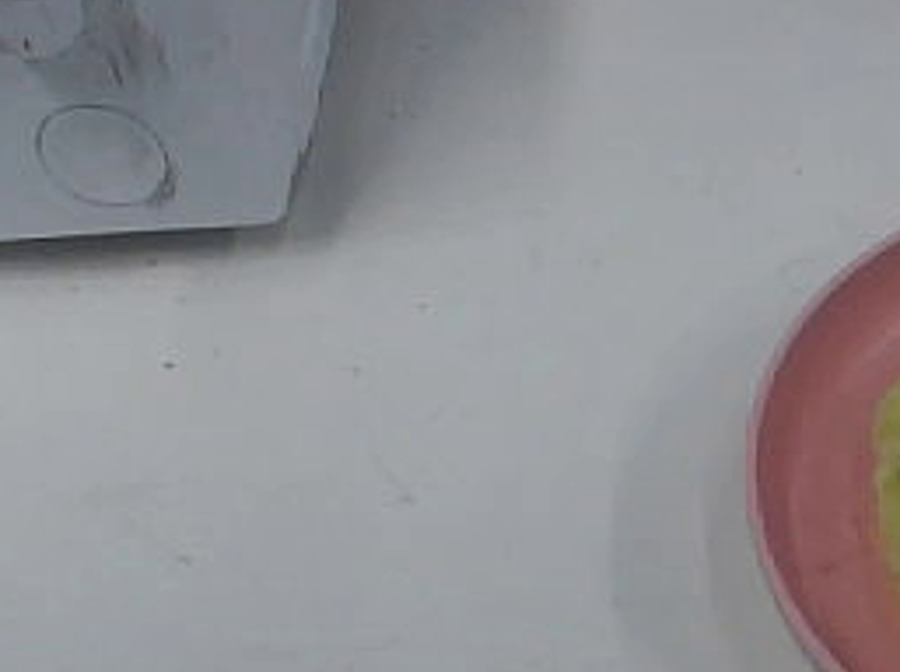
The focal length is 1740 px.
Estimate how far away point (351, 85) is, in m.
0.600
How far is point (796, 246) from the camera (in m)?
0.530
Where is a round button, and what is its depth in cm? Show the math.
Pixel: (103, 155)
Edges: (40, 155), (166, 155)
Size in pixels = 166 - 40 = 126 px
Physical size ≈ 3.5 cm
Distance from the camera = focal length * physical size / size in pixels = 1740 * 3.5 / 126 = 48.3 cm
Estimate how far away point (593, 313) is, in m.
0.517
